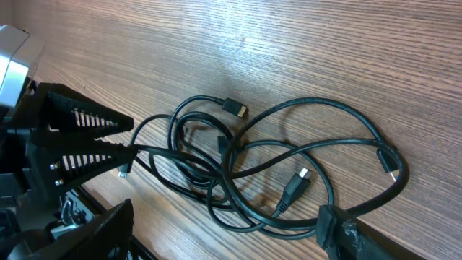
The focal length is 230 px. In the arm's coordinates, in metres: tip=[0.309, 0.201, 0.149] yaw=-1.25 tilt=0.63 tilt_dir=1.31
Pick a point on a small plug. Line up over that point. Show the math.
Small plug: pixel (232, 105)
Where the gripper would land: (313, 151)
Offset right in the image ≈ -0.089 m
Offset up in the image ≈ 0.044 m
Image right, in the arm's axes = (cos(yaw), sin(yaw)) = (cos(-1.25), sin(-1.25)) = (0.315, -0.949)
Image up, in the arm's axes = (-sin(yaw), cos(yaw)) = (0.949, 0.315)
Move = offset right · image right + offset up · image up = -0.089 · (0.315, -0.949) + 0.044 · (0.949, 0.315) = (0.014, 0.098) m
New position = tip + move = (0.309, 0.201) + (0.014, 0.098) = (0.323, 0.299) m
Distance to move = √(0.014² + 0.098²) = 0.099 m
Lined up to begin with (within 0.02 m)? 0.099 ≥ 0.02, so no
